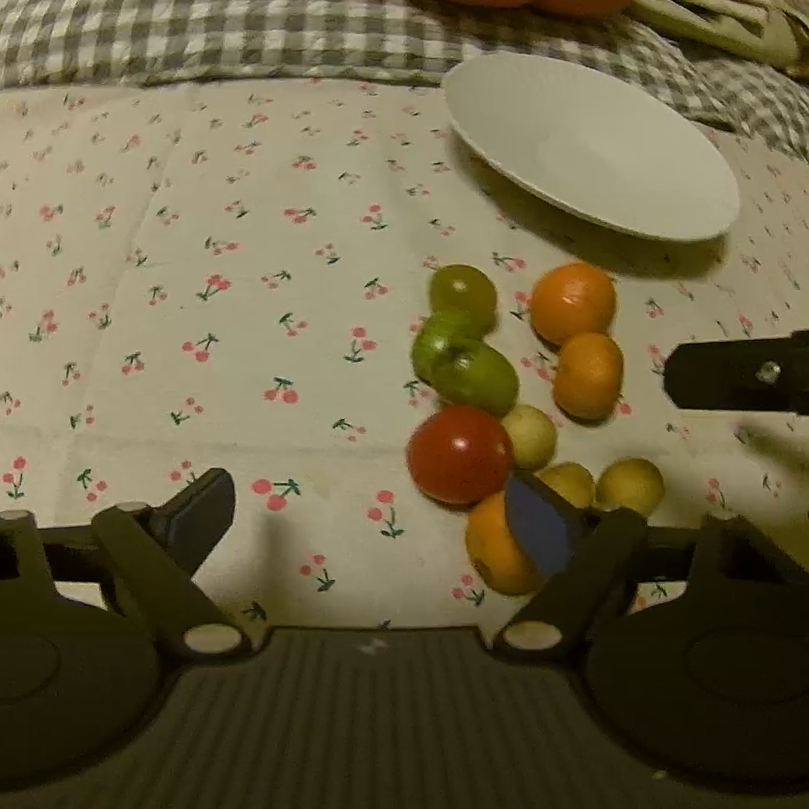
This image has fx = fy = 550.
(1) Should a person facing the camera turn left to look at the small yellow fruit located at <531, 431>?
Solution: yes
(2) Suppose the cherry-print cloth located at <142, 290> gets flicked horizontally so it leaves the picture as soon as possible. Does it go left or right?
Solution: left
